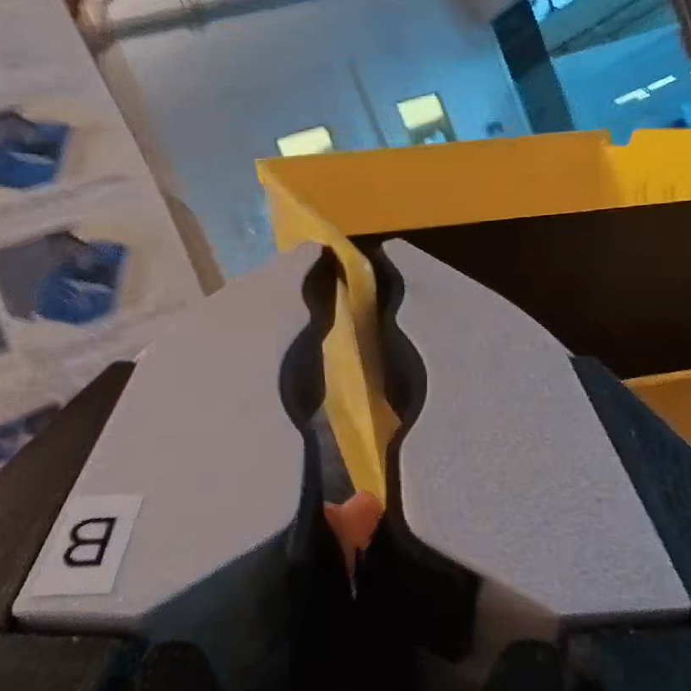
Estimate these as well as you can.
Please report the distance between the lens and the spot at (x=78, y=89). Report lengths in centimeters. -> Roughly 56.7 centimeters.
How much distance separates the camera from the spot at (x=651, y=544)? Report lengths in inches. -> Roughly 2.8 inches.
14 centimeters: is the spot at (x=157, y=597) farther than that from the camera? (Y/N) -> N.
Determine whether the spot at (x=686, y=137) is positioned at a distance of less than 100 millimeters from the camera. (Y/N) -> N.
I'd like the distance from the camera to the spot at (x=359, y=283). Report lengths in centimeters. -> Roughly 13.5 centimeters.
